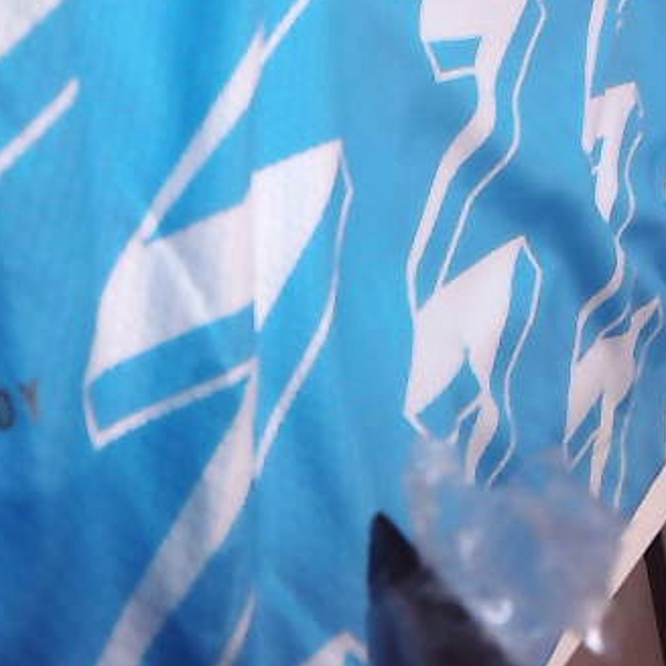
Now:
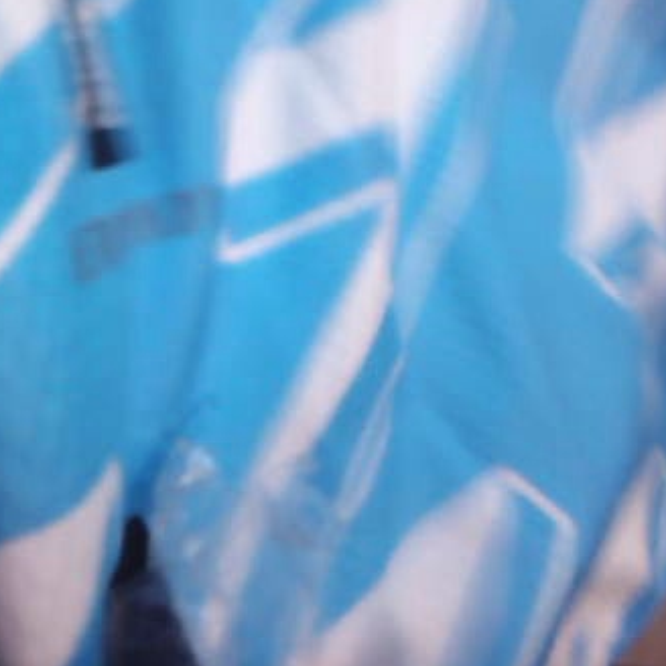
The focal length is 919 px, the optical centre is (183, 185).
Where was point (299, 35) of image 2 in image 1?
[166, 228]
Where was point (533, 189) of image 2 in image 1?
[400, 354]
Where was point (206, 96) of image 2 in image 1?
[71, 312]
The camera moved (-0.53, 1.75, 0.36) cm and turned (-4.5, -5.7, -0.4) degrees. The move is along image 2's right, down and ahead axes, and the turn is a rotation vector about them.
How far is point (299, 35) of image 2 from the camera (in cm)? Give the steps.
Match in image 1: (166, 228)
Lens distortion: small
Corrected for the turn = (166, 228) rotated by (4.5, 5.7, 0.4) degrees = (258, 156)
Shift in y = 156 - 35 = 121 px
Pixels from centre = 156 - 185 = -29 px
Depth = (focal length · move down - pixels from centre · move ahead) / shift = (919 · 1.75 - (-29) · 0.36) / 121 = (1608.25 - (-10.44)) / 121 = 1618.69 / 121 = 13.4 cm
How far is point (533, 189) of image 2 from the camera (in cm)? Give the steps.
Match in image 1: (400, 354)
Lens distortion: small
Corrected for the turn = (400, 354) rotated by (4.5, 5.7, 0.4) degrees = (495, 286)
Shift in y = 286 - 189 = 97 px
Pixels from centre = 286 - 185 = 101 px
Depth = (focal length · move down - pixels from centre · move ahead) / shift = (919 · 1.75 - 101 · 0.36) / 97 = (1608.25 - 36.36) / 97 = 1571.89 / 97 = 16.2 cm
